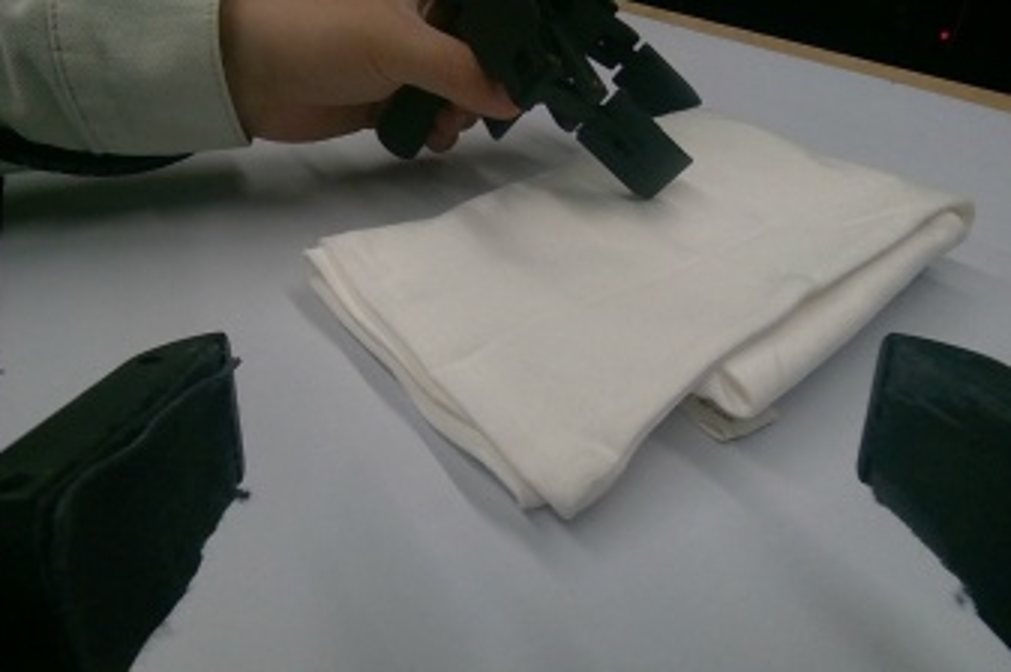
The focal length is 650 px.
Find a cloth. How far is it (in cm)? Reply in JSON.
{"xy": [610, 298], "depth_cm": 20.7}
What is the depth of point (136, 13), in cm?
25.3
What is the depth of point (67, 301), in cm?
24.7
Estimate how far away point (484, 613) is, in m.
0.145
